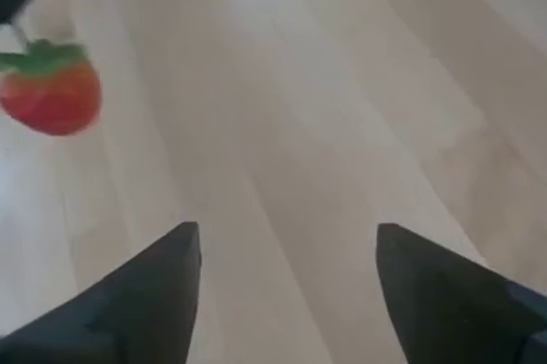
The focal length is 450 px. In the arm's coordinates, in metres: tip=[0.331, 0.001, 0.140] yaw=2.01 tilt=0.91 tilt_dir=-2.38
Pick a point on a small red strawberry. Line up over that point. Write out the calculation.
Small red strawberry: pixel (50, 94)
Going straight down, the gripper lands at: (379, 334)
Offset right in the picture ≈ -0.057 m
Offset up in the picture ≈ 0.040 m
Picture right, in the arm's axes = (cos(yaw), sin(yaw)) = (cos(2.01), sin(2.01)) = (-0.425, 0.905)
Picture up, in the arm's axes = (-sin(yaw), cos(yaw)) = (-0.905, -0.425)
Move = offset right × picture right + offset up × picture up = -0.057 × (-0.425, 0.905) + 0.040 × (-0.905, -0.425) = (-0.012, -0.069) m
Target = tip + move = (0.331, 0.001) + (-0.012, -0.069) = (0.319, -0.068) m
Distance to move = √((-0.012)² + (-0.069)²) = 0.070 m
Lined up before the move (within 0.02 m)? 0.070 ≥ 0.02, so no
